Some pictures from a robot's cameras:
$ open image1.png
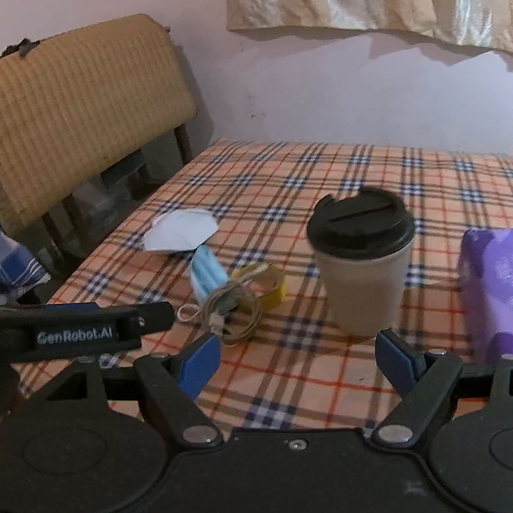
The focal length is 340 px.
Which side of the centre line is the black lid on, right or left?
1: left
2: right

2

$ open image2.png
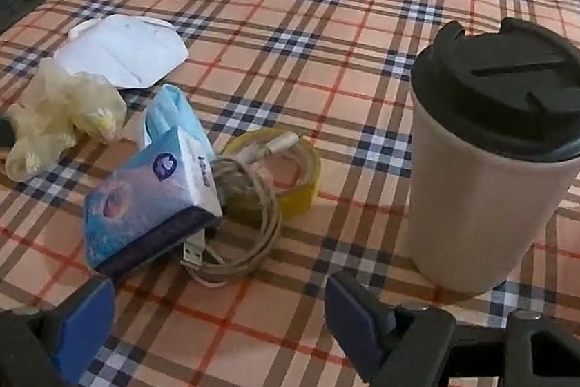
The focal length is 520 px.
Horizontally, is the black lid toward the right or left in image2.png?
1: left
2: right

2

